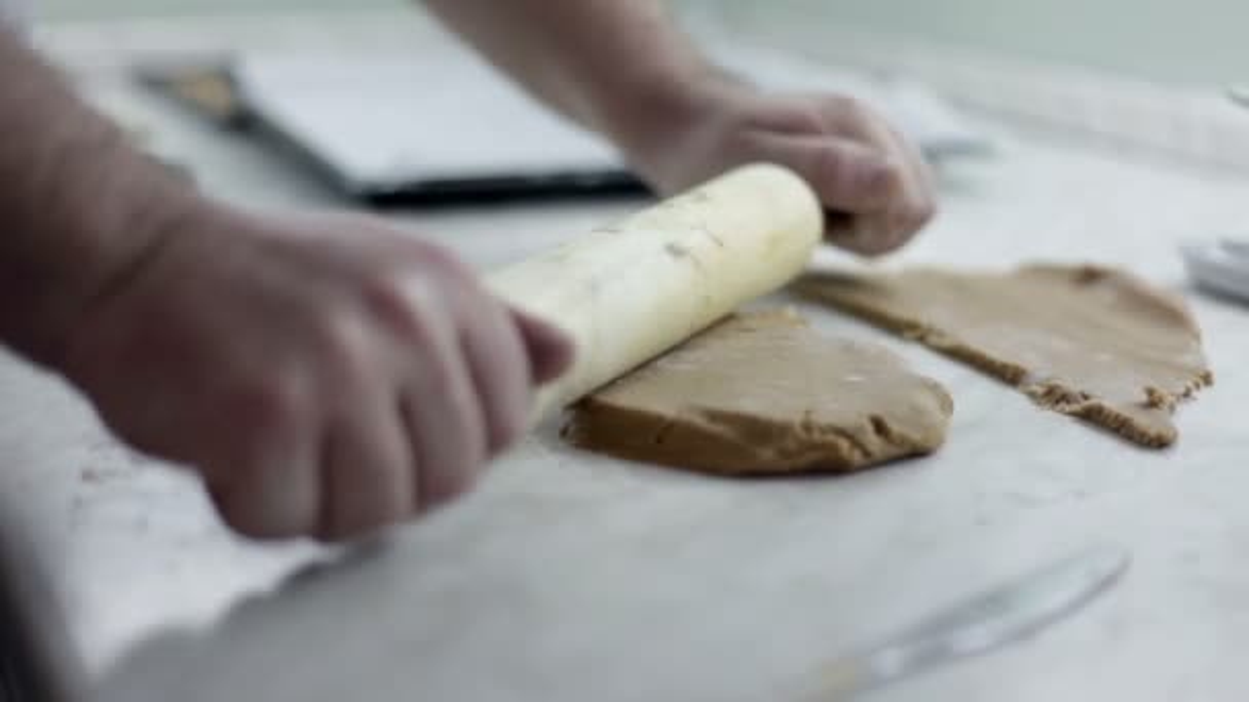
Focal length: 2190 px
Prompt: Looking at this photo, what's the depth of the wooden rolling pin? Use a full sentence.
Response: Relative to the camera, the wooden rolling pin sits at a depth of 88.5cm.

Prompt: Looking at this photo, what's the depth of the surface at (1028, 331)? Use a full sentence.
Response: Relative to the camera, the surface at (1028, 331) sits at a depth of 99.4cm.

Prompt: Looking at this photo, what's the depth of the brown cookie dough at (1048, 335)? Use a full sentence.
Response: Relative to the camera, the brown cookie dough at (1048, 335) sits at a depth of 98.9cm.

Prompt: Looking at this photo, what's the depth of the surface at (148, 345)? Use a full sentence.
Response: Relative to the camera, the surface at (148, 345) sits at a depth of 67.6cm.

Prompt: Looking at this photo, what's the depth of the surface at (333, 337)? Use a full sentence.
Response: Relative to the camera, the surface at (333, 337) sits at a depth of 67.1cm.

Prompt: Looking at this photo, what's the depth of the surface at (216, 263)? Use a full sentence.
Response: Relative to the camera, the surface at (216, 263) sits at a depth of 68.7cm.

